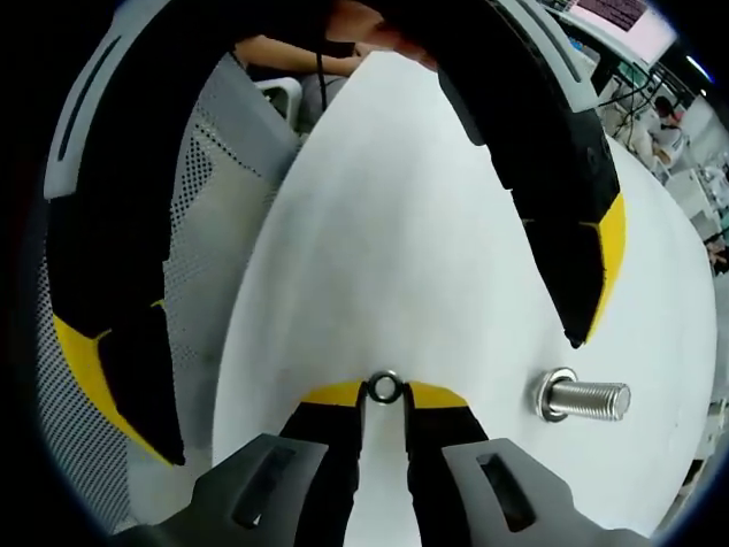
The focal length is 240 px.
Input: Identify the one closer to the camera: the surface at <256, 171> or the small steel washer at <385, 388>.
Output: small steel washer at <385, 388>
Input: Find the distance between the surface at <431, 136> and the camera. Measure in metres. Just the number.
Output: 0.177
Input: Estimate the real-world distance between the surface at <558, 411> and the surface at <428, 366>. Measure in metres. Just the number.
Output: 0.087
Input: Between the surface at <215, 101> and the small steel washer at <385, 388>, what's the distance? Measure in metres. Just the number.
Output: 0.212
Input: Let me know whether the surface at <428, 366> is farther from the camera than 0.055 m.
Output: yes
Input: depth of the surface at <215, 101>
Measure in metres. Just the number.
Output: 0.111
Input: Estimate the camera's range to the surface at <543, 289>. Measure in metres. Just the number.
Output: 0.132
